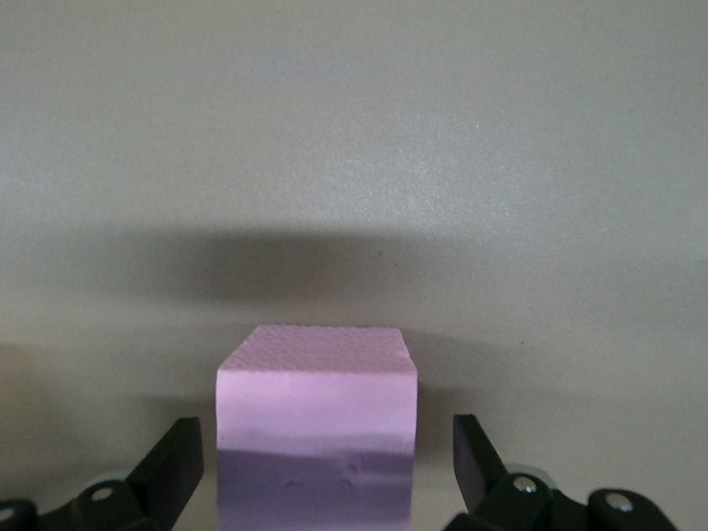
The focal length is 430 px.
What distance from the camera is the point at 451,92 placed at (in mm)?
177

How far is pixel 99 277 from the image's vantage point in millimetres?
182

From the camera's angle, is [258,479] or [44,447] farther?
[44,447]

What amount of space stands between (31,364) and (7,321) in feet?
0.069

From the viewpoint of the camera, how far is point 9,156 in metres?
0.177

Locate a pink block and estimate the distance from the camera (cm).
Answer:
[318, 431], 12.6 cm

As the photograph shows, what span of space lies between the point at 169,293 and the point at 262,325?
0.042m

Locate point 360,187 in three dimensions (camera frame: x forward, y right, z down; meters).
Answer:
(0.180, 0.001, -0.033)

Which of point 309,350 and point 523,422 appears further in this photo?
point 523,422

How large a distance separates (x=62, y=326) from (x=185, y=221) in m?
0.071

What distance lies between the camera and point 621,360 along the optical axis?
0.187m

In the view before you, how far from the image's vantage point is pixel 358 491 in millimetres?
127

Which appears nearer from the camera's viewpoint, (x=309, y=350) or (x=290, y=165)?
(x=309, y=350)

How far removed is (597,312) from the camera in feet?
0.608

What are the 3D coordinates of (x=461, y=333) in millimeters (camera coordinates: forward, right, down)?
(185, 46, 29)

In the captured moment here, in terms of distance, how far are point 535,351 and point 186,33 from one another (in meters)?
0.199

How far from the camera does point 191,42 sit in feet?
0.571

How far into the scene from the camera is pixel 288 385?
128 millimetres
